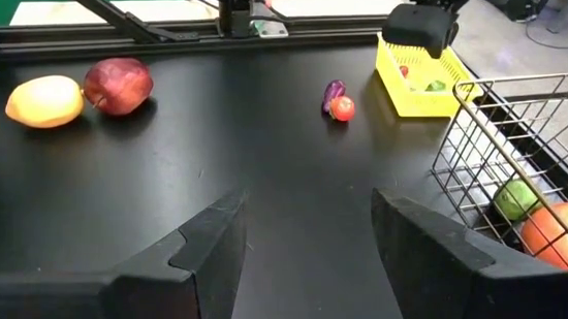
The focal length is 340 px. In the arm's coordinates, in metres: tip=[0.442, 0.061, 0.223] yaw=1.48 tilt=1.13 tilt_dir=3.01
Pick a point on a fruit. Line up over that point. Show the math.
Fruit: pixel (45, 99)
Going straight down, the gripper lands: below the image
Offset right in the image ≈ -0.263 m
Offset up in the image ≈ 0.229 m
Image right, in the arm's axes = (cos(yaw), sin(yaw)) = (cos(1.48), sin(1.48)) = (0.091, 0.996)
Image up, in the arm's axes = (-sin(yaw), cos(yaw)) = (-0.996, 0.091)
Move = offset right · image right + offset up · image up = -0.263 · (0.091, 0.996) + 0.229 · (-0.996, 0.091) = (-0.252, -0.241) m
New position = tip + move = (0.442, 0.061) + (-0.252, -0.241) = (0.190, -0.180) m
Distance to move = √((-0.252)² + (-0.241)²) = 0.349 m
Lined up already (within 0.02 m)? 0.349 ≥ 0.02, so no
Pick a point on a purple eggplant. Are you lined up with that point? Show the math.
Purple eggplant: pixel (335, 91)
Going straight down, the gripper lands: below the image
Offset right in the image ≈ 0.072 m
Offset up in the image ≈ 0.322 m
Image right, in the arm's axes = (cos(yaw), sin(yaw)) = (cos(1.48), sin(1.48)) = (0.091, 0.996)
Image up, in the arm's axes = (-sin(yaw), cos(yaw)) = (-0.996, 0.091)
Move = offset right · image right + offset up · image up = 0.072 · (0.091, 0.996) + 0.322 · (-0.996, 0.091) = (-0.314, 0.101) m
New position = tip + move = (0.442, 0.061) + (-0.314, 0.101) = (0.128, 0.162) m
Distance to move = √((-0.314)² + 0.101²) = 0.330 m
Lined up (within 0.02 m)? 0.330 ≥ 0.02, so no
